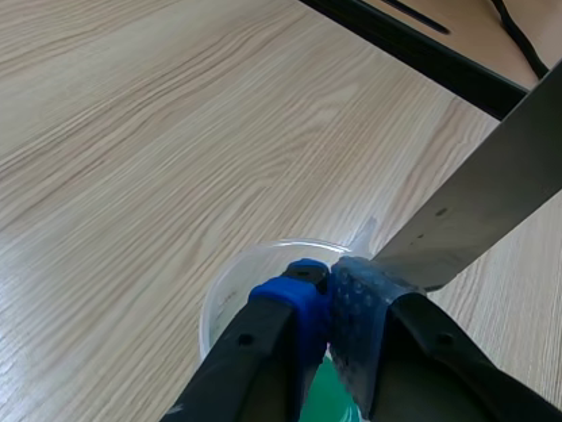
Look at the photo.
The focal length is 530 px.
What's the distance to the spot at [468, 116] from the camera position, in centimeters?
51.9 centimeters.
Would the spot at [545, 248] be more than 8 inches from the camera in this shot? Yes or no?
Yes.
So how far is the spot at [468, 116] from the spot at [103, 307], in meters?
0.397 meters.
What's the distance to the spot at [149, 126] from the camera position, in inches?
14.4 inches.
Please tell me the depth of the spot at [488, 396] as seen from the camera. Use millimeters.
73 millimeters.
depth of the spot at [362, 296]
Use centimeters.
10.9 centimeters.
